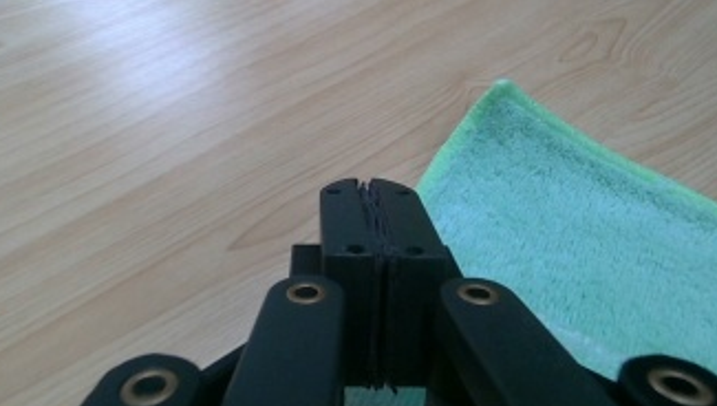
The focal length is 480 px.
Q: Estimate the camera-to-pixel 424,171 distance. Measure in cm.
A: 20.7cm.
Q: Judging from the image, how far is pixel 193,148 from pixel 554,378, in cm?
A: 17.8cm.
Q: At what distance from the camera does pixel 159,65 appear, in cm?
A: 23.3cm.
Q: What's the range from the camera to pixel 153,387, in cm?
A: 6.1cm.
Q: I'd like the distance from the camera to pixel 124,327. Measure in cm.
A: 15.7cm.
